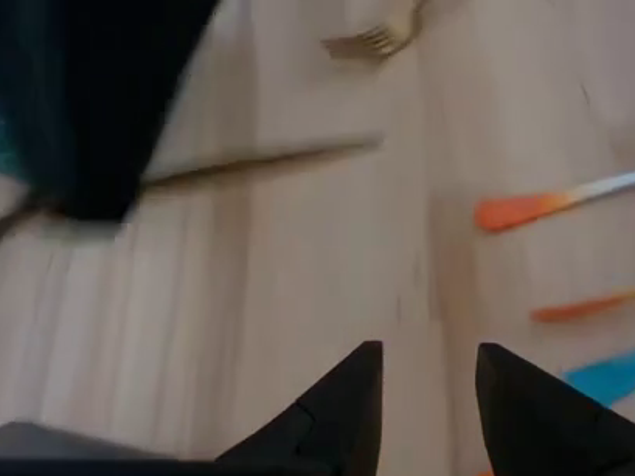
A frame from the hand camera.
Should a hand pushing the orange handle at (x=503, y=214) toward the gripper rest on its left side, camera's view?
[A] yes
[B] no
[B]
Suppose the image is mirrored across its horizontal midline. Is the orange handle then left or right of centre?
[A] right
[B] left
[A]
